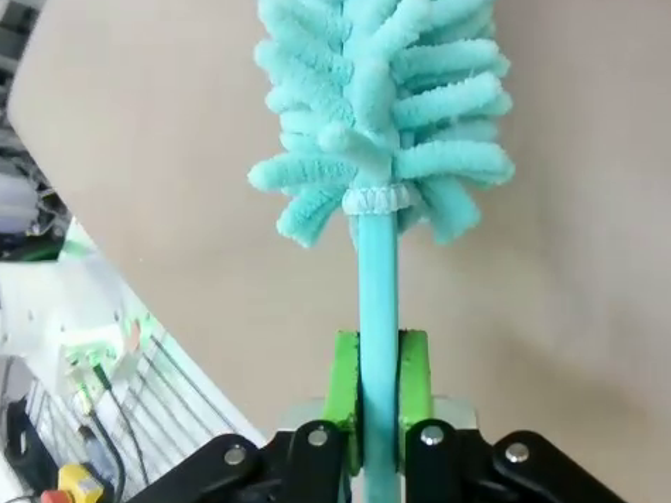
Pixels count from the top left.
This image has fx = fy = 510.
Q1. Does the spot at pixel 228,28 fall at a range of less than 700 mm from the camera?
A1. Yes.

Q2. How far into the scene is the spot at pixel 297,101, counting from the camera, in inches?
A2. In camera coordinates, the spot at pixel 297,101 has a depth of 4.8 in.

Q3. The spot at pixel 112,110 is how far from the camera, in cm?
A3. The depth of the spot at pixel 112,110 is 43.3 cm.

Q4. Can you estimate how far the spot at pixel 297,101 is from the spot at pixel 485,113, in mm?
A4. The vector from the spot at pixel 485,113 to the spot at pixel 297,101 has a length of 46 mm.

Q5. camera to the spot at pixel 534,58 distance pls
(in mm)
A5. The spot at pixel 534,58 appears at a camera distance of 250 mm.

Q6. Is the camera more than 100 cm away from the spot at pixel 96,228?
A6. No.

